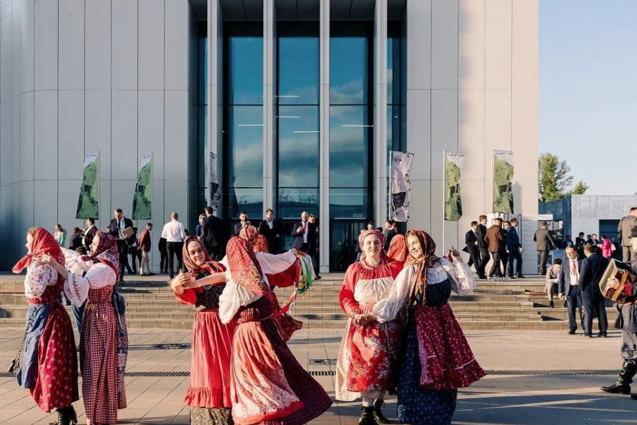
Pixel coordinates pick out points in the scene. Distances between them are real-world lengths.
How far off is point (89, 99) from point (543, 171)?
168ft

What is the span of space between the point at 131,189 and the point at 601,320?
16.8 meters

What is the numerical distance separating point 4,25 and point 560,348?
2397 centimetres

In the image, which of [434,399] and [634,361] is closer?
[434,399]

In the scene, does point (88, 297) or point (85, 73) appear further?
point (85, 73)

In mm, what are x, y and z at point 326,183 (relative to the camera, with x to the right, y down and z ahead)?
(274, -978, 25904)

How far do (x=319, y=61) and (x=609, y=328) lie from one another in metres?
16.1

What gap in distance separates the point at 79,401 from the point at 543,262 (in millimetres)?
16092

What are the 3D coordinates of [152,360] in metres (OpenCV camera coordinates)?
(-2.33, 2.08, 10.82)

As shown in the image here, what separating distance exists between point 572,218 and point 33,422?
124ft

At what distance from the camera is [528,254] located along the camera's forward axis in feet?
85.8

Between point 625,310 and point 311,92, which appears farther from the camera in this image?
point 311,92

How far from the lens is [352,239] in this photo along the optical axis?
90.8ft

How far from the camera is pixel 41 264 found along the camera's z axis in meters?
6.22

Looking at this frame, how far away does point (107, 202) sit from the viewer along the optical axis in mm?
26438

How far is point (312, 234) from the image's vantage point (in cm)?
1792

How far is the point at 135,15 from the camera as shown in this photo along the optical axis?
26.5m

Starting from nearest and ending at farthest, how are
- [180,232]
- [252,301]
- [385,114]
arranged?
[252,301], [180,232], [385,114]

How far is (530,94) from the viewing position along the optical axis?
26309 millimetres

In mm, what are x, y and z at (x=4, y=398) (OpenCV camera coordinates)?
(-3209, 1902, 7832)

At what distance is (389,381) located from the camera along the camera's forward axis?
6421 mm

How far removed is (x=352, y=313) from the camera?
21.5 feet

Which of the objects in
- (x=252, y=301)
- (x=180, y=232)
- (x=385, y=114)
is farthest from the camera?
(x=385, y=114)
